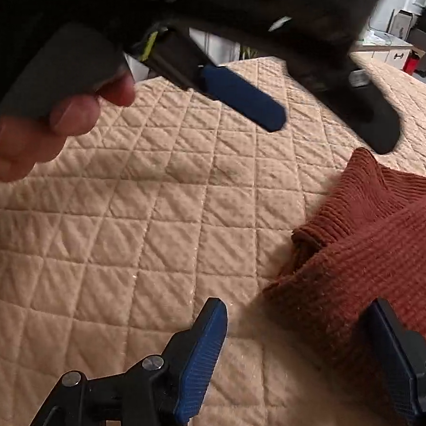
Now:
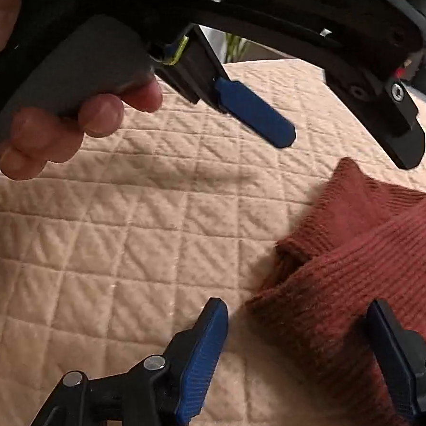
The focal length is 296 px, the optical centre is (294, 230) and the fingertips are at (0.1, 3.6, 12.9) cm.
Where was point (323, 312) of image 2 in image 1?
[338, 298]
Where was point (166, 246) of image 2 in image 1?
[185, 238]
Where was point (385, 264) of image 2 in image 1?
[399, 250]
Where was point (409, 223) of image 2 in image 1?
[424, 210]
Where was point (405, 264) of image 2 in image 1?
[420, 251]
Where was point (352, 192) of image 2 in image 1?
[367, 181]
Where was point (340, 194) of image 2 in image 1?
[354, 183]
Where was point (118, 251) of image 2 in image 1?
[139, 243]
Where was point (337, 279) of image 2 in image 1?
[351, 265]
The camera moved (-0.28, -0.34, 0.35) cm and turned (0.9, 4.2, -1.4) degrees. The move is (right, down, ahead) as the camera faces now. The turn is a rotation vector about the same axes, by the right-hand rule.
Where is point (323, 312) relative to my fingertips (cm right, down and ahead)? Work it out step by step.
In image 1: (338, 298)
Lens distortion: too large to triangulate
Depth by eye ≈ 11.5 cm
Right of the camera = (x − centre x) × depth ÷ focal length = (323 − 294) × 11.5 ÷ 296 = 1.1 cm
Down from the camera = (y − centre y) × depth ÷ focal length = (312 − 230) × 11.5 ÷ 296 = 3.2 cm
Offset = (right, down, depth) − fingertips = (1.1, 3.2, 11.5) − (0.1, 3.6, 12.9) = (1.0, -0.4, -1.4) cm
Between the fingers? yes
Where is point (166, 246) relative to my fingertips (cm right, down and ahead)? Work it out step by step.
In image 1: (185, 238)
Lens distortion: too large to triangulate
Depth by eye ≈ 13.7 cm
Right of the camera ≈ -6.4 cm
Down from the camera ≈ 0.8 cm
Offset = (right, down, depth) − fingertips = (-6.4, 0.8, 13.7) − (0.1, 3.6, 12.9) = (-6.5, -2.8, 0.8) cm
Between the fingers? no
